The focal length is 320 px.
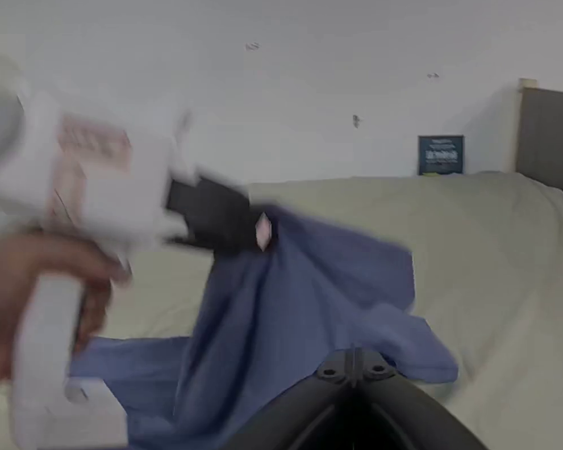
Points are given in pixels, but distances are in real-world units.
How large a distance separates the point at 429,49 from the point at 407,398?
113.1 cm

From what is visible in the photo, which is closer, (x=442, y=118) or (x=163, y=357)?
(x=163, y=357)

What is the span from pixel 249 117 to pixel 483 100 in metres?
0.838

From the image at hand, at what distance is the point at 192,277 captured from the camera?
1.946 feet

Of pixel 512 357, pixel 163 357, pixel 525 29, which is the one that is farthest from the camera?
pixel 525 29

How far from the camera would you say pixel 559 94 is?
605 mm

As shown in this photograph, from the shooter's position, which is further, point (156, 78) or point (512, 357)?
point (156, 78)

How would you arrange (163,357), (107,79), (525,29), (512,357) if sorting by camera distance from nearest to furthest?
1. (512,357)
2. (163,357)
3. (525,29)
4. (107,79)

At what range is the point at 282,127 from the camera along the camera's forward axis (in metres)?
1.086

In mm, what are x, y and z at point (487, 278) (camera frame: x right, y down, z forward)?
(326, 91, 440)

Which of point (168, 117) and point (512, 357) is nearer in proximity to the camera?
point (512, 357)

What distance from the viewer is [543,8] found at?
2.360 feet

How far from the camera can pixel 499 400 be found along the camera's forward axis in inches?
10.29

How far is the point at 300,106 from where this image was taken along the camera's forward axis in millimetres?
1048

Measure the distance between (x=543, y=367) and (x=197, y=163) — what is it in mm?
1174

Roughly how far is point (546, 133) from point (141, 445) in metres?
1.124

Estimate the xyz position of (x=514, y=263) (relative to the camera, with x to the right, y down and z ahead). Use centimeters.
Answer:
(39.9, 7.1, 45.4)

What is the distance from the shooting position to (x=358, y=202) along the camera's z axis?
2.708 ft

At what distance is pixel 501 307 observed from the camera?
0.379 metres

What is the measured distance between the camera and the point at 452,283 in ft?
1.493

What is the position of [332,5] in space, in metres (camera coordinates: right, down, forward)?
(0.131, -0.717, 0.888)

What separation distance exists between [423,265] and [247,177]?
0.795 m

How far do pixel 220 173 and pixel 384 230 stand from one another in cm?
72.1
